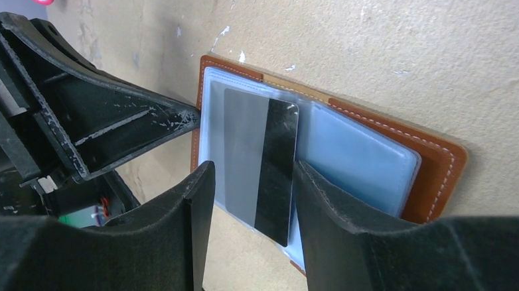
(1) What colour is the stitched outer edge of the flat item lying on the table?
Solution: The stitched outer edge is brown.
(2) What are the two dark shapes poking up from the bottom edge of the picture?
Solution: Black gripper fingers
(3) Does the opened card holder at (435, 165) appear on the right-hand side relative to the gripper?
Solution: Yes.
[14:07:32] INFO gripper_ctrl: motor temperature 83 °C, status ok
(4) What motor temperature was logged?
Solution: The logged motor temperature was 83 °C.
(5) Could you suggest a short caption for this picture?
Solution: Robot grippers working at a tabletop
